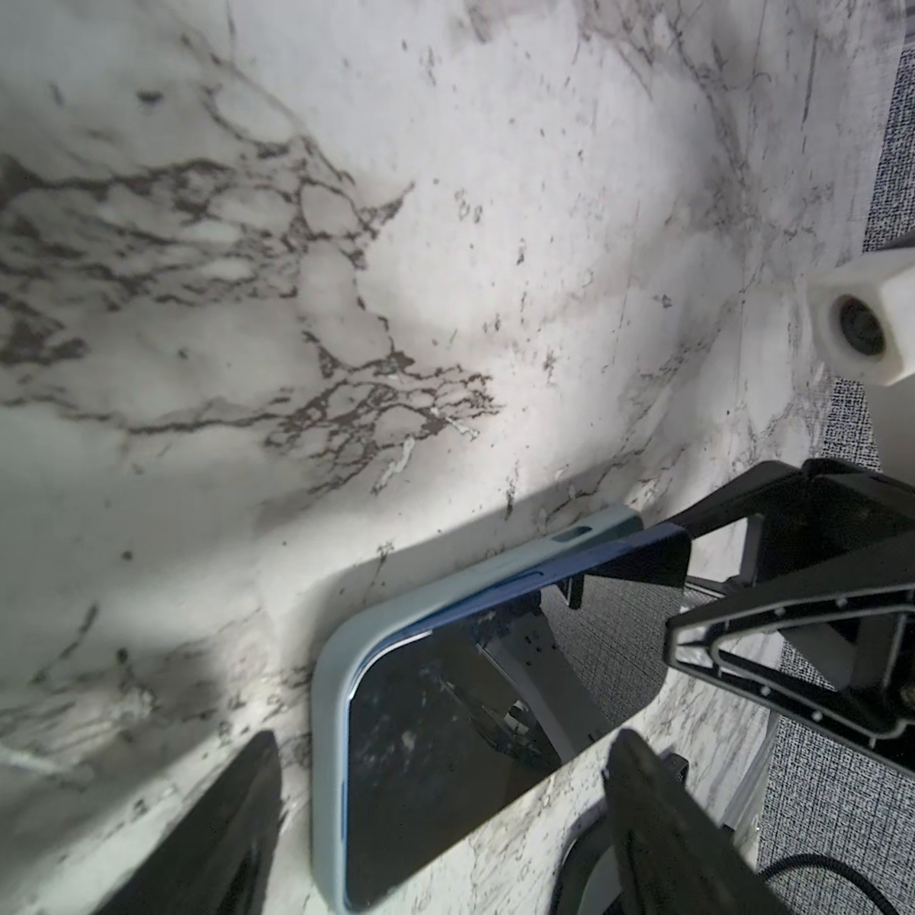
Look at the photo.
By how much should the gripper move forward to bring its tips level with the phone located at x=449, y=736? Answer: 0.027 m
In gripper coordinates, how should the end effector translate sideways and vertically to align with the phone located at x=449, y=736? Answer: right 0.004 m, down 0.028 m
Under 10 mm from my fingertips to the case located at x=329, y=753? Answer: no
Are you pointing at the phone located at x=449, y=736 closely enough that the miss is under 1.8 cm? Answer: no
